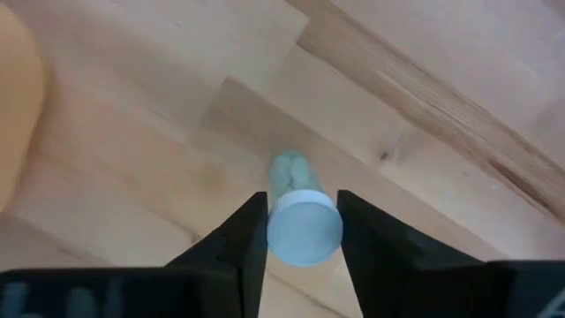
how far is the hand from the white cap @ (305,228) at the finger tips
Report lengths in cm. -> 1.3
